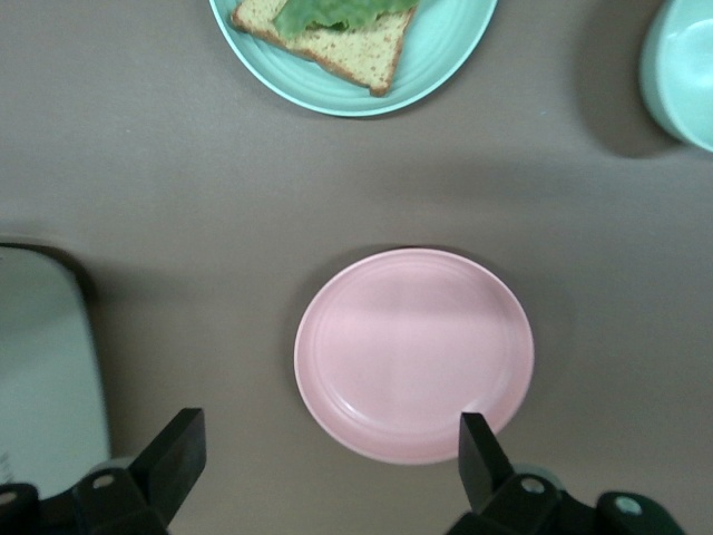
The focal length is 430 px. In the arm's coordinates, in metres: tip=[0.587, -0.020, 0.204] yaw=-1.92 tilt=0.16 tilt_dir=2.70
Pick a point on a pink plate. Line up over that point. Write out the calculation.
Pink plate: at (414, 356)
Going straight down, the gripper lands at: (350, 287)
Offset right in the image ≈ 0.054 m
Offset up in the image ≈ -0.066 m
Image right, in the arm's axes = (cos(yaw), sin(yaw)) = (cos(-1.92), sin(-1.92)) = (-0.342, -0.940)
Image up, in the arm's axes = (-sin(yaw), cos(yaw)) = (0.940, -0.342)
Move = offset right × image right + offset up × image up = 0.054 × (-0.342, -0.940) + (-0.066) × (0.940, -0.342) = (-0.081, -0.028) m
Goal = tip + move = (0.587, -0.020) + (-0.081, -0.028) = (0.506, -0.048) m
Length of the move = √((-0.081)² + (-0.028)²) = 0.086 m
Lined up already (within 0.02 m)? 0.086 ≥ 0.02, so no
